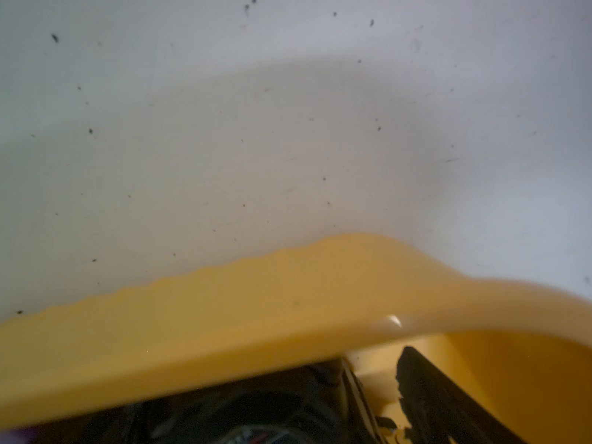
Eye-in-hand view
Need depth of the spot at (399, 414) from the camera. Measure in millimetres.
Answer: 118 millimetres.
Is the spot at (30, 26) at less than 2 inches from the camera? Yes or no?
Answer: No.
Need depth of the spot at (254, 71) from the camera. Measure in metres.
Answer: 0.083 metres.
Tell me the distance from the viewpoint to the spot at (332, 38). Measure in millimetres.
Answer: 83 millimetres.
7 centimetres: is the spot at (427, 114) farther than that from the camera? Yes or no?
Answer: Yes.
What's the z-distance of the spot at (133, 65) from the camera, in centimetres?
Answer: 7.9 centimetres.
